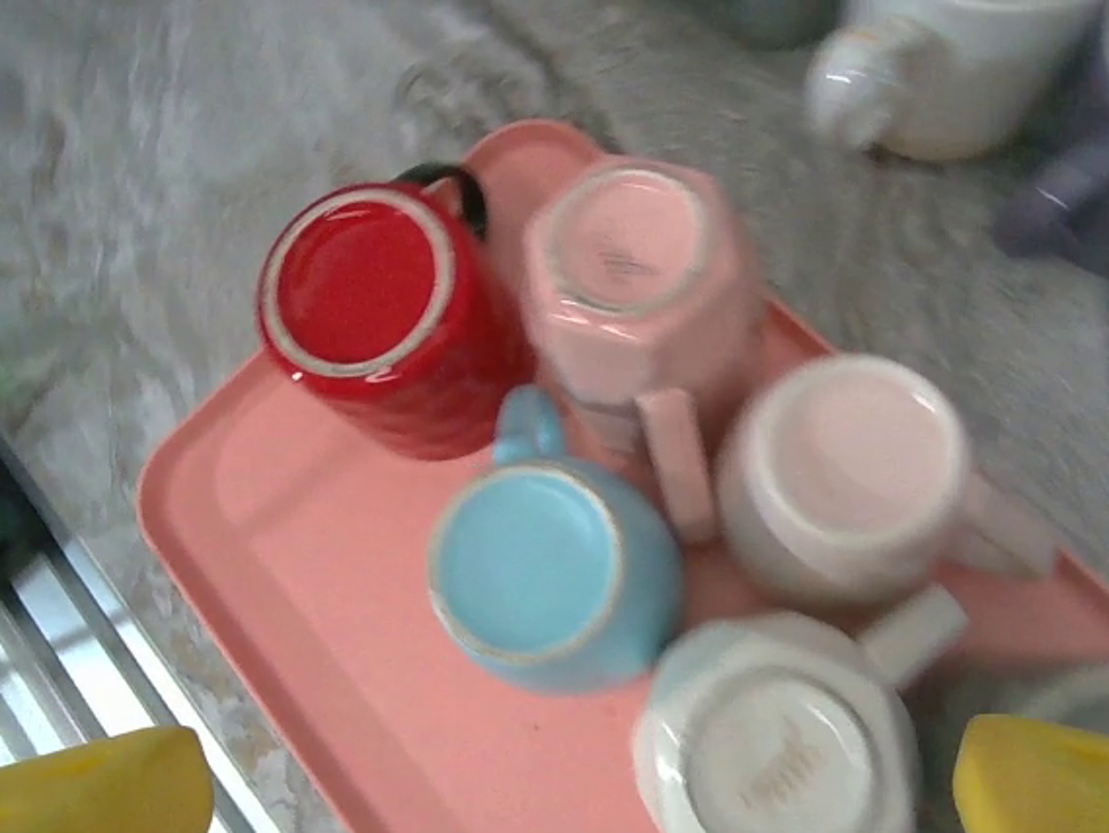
### How wide is the red mug at (384, 311), so I know how far to open the claw in centimeters? Digits only.
8.4

### I'd like the distance from the camera to the light blue handle at (527, 428). Use centimeters. Digits only.
24.3

### How distant is the red mug at (384, 311) from the tray at (488, 798) in centimeters? Digits only.
18.9

